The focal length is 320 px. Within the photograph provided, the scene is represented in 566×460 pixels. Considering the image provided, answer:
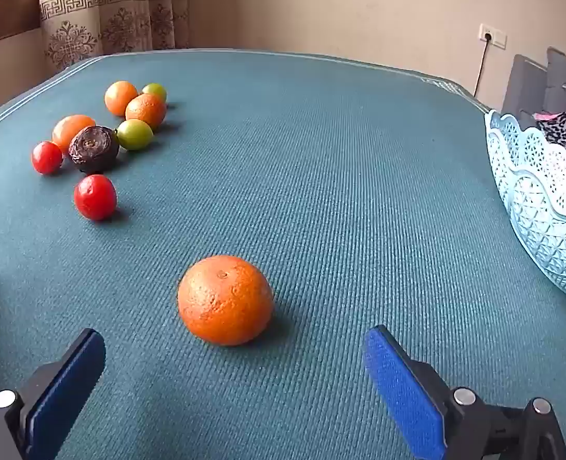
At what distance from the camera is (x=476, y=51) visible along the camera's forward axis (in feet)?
4.049

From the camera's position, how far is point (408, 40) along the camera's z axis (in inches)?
50.34

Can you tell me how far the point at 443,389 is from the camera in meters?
0.073

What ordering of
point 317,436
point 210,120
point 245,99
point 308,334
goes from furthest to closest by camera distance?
point 245,99 → point 210,120 → point 308,334 → point 317,436

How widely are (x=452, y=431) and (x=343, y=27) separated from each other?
5.276 feet

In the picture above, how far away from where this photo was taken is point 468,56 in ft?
4.148

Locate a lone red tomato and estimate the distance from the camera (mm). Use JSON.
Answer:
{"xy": [94, 197], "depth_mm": 168}

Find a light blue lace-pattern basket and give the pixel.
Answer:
(558,218)

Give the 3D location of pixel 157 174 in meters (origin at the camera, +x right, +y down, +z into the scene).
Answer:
(-0.092, -0.042, 0.222)

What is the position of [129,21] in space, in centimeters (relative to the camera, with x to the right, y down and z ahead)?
(-41.1, -60.6, 69.1)

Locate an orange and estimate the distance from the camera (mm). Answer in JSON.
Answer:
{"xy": [225, 300], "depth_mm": 118}

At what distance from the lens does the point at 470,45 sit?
1.224 m

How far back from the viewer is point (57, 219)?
0.176m

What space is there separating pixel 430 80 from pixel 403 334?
576 millimetres

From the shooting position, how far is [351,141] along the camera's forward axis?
0.941 feet

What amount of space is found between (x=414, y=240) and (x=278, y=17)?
1482 mm

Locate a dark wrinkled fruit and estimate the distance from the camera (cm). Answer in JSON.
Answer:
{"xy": [94, 149], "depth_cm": 21.0}

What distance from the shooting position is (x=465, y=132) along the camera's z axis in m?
0.347

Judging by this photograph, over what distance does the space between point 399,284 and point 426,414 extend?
0.105 meters

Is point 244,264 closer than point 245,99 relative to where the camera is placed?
Yes

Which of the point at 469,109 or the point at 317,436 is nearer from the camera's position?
the point at 317,436
